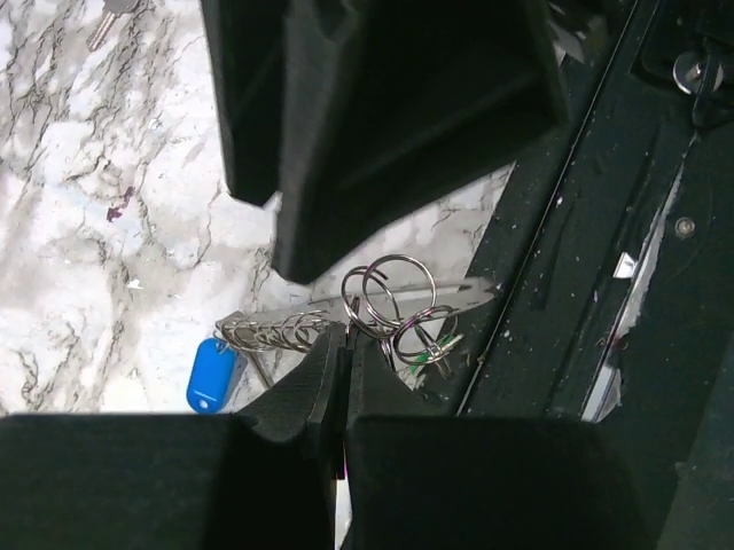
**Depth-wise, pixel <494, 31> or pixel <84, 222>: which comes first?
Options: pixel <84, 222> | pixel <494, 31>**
pixel <494, 31>

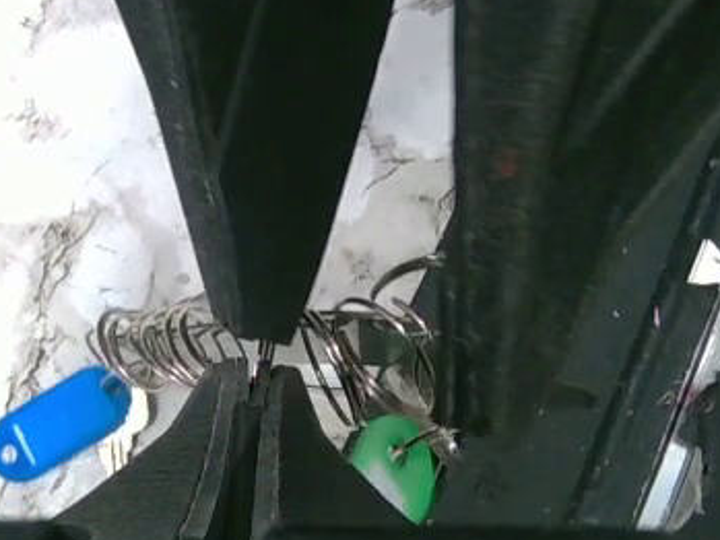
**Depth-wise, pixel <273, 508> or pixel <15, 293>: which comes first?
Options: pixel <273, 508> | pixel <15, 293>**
pixel <273, 508>

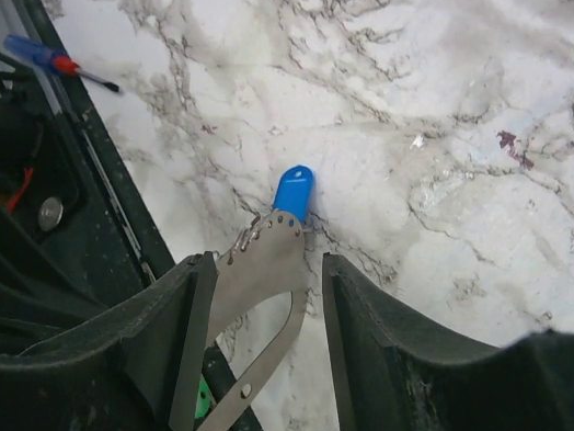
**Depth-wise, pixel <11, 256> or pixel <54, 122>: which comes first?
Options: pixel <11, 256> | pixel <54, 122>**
pixel <11, 256>

